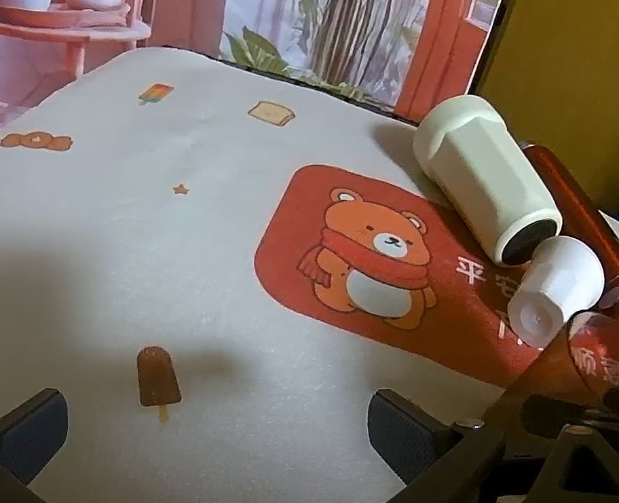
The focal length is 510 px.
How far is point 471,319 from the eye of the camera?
13.56 inches

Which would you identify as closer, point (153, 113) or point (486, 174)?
point (486, 174)

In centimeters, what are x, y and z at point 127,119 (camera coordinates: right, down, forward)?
(-15.7, -11.9, 41.8)

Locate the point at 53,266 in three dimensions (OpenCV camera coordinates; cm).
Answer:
(-15.2, 0.8, 27.6)

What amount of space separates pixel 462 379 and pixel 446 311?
0.055m

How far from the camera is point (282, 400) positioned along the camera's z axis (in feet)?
0.844

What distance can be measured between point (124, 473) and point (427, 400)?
0.173m

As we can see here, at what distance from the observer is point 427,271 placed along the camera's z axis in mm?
369

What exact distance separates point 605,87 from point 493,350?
459 millimetres

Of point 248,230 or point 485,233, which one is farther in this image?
point 485,233

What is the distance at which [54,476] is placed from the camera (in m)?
0.189

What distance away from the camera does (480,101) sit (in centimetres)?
42.3

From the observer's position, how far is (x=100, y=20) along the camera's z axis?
67.2cm

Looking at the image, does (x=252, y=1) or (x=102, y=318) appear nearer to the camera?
(x=102, y=318)

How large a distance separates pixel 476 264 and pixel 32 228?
1.084 feet

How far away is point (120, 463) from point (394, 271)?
226mm

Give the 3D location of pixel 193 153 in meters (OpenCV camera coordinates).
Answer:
(-0.093, -0.081, 0.402)

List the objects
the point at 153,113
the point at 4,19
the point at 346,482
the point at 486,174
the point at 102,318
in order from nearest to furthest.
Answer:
the point at 346,482, the point at 102,318, the point at 486,174, the point at 153,113, the point at 4,19

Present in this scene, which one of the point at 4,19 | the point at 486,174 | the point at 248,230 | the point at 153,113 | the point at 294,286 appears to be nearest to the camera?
the point at 294,286

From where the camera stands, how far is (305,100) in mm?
529

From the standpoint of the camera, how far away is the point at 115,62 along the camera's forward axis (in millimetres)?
509

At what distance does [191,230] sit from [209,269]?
0.123 feet

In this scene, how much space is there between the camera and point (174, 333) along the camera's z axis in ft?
0.879
